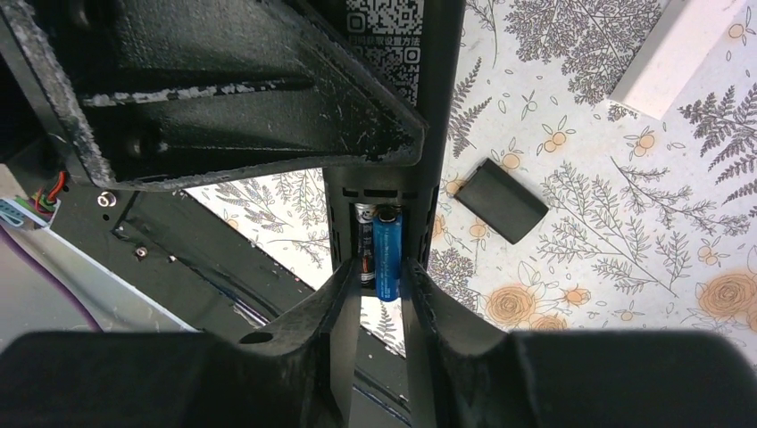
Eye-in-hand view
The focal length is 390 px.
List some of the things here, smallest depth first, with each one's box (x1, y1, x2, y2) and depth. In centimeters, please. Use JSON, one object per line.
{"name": "black battery", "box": [354, 203, 377, 288], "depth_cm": 13.6}
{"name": "white box", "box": [610, 0, 745, 119], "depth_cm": 22.6}
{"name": "black battery cover", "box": [454, 159, 548, 243], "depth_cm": 29.5}

